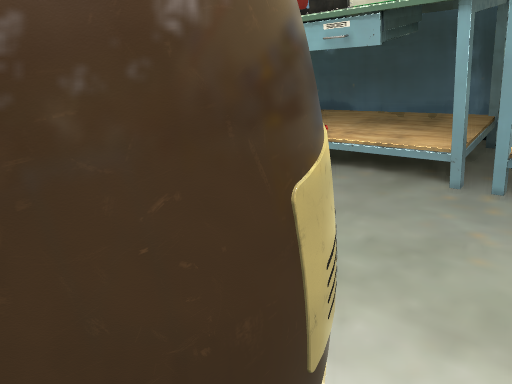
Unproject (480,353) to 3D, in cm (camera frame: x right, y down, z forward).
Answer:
(58.4, 42.0, 103.0)

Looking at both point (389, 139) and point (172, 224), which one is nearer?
point (172, 224)

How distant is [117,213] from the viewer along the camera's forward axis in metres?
0.141

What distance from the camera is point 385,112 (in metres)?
2.642

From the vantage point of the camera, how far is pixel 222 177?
0.533ft

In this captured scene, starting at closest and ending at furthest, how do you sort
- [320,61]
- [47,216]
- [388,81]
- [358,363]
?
[47,216] → [358,363] → [388,81] → [320,61]

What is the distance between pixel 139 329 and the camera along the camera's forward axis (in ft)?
0.514

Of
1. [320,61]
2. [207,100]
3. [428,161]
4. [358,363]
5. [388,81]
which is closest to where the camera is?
[207,100]

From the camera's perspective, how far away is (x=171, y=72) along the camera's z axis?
143 mm

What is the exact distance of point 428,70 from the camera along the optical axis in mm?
2489

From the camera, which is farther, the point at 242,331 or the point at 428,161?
the point at 428,161

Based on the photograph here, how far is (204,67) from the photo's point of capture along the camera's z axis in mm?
152

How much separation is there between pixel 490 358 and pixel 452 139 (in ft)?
3.573

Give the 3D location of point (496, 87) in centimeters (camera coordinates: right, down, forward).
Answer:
(131.3, -57.1, 216.3)

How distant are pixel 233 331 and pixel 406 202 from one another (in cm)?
180.9

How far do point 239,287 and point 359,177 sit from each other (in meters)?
2.099

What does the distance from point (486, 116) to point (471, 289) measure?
1379 millimetres

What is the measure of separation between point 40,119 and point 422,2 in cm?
187.9

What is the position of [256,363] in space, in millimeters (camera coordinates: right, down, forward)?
(0, 86, 199)

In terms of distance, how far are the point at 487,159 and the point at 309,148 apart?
90.84 inches

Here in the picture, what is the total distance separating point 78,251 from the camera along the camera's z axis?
139 mm

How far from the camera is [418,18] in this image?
2108 millimetres

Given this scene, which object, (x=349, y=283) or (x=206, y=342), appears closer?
(x=206, y=342)
